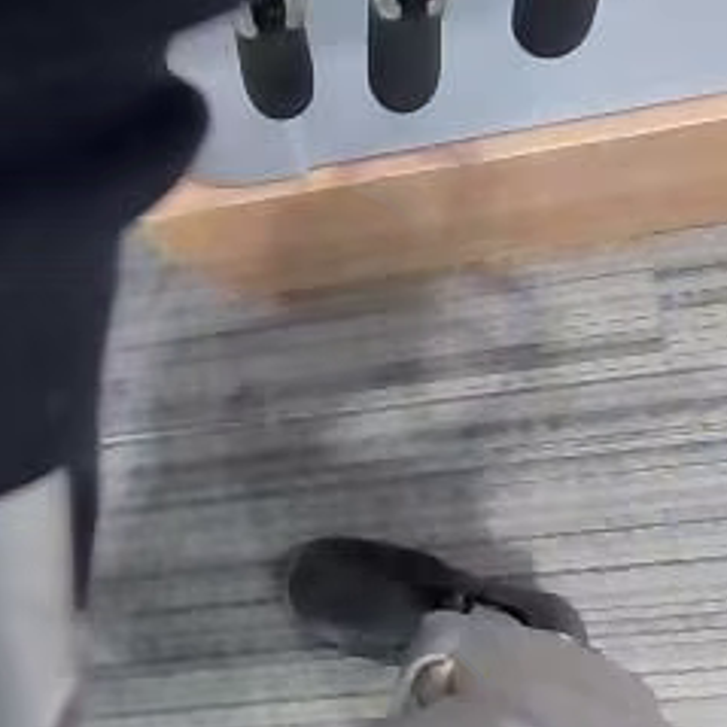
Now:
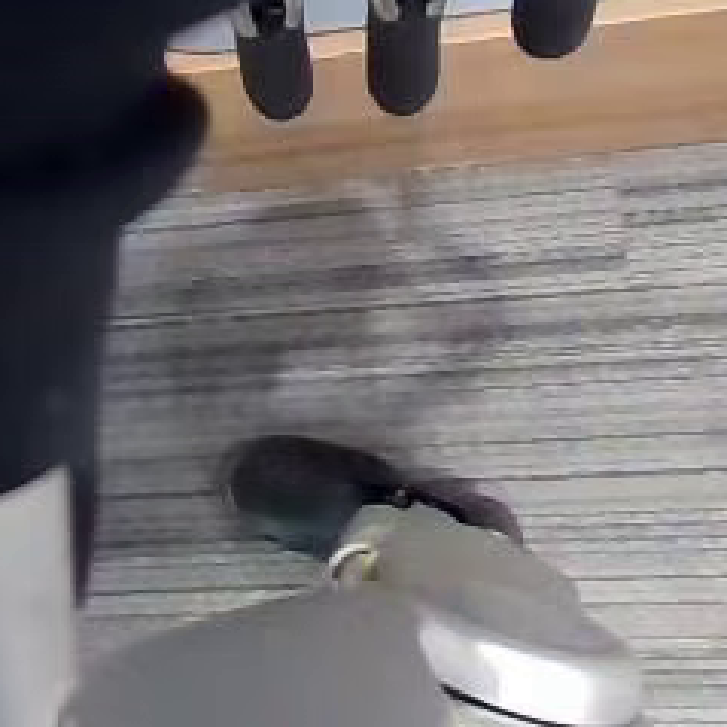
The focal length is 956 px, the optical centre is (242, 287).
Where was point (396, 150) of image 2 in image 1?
[431, 249]
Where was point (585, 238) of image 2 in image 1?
[624, 323]
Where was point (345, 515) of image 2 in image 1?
[408, 620]
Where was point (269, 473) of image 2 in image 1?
[325, 576]
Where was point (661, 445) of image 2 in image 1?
[720, 530]
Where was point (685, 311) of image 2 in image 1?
out of view
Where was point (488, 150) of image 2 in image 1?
[520, 244]
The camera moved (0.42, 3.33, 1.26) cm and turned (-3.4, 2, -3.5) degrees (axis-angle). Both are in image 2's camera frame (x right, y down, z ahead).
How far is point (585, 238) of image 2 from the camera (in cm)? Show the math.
In image 1: (624, 323)
Lens distortion: small
Corrected for the turn = (624, 323) rotated by (3.4, -2, 3.5) degrees = (584, 288)
Parallax in y = 288 - 238 = 50 px
Pixels from centre = 288 - 287 = 1 px
Depth = (focal length · move down - pixels from centre · move ahead) / parallax = (956 · 3.33 - 1 · 1.26) / 50 = (3183.48 - 1.26) / 50 = 3182.22 / 50 = 63.6 cm
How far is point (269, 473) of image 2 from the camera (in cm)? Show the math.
In image 1: (325, 576)
Lens distortion: small
Corrected for the turn = (325, 576) rotated by (3.4, -2, 3.5) degrees = (275, 518)
Parallax in y = 518 - 473 = 45 px
Pixels from centre = 518 - 287 = 231 px
Depth = (focal length · move down - pixels from centre · move ahead) / parallax = (956 · 3.33 - 231 · 1.26) / 45 = (3183.48 - 291.06) / 45 = 2892.42 / 45 = 64.3 cm
